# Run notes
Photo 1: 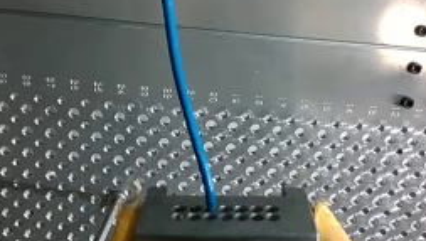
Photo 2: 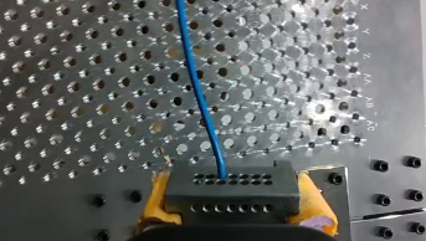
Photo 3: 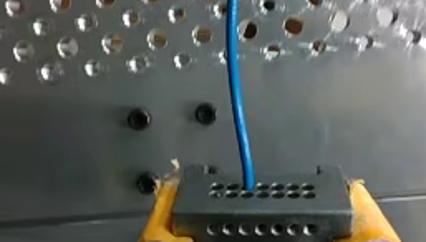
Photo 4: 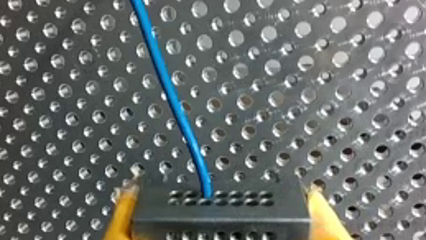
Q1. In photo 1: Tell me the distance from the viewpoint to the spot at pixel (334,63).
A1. roughly 0.434 meters

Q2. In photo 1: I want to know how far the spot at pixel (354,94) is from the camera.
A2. roughly 0.441 meters

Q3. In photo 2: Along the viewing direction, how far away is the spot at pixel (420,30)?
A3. roughly 0.315 meters

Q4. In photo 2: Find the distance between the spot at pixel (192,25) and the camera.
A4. roughly 0.310 meters

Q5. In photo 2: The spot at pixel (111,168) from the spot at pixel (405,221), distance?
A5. roughly 0.261 meters

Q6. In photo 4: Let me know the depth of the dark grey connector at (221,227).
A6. roughly 0.111 meters

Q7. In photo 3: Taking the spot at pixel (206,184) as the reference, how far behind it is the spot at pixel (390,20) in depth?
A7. roughly 0.087 meters

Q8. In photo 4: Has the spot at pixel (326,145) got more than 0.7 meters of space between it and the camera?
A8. no

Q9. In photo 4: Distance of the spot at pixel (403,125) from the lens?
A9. roughly 0.298 meters

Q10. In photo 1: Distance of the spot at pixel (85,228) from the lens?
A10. roughly 0.475 meters

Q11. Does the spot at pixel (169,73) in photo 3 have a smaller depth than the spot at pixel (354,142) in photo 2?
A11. yes

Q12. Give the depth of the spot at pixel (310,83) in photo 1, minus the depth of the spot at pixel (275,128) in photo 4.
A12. 0.123 meters

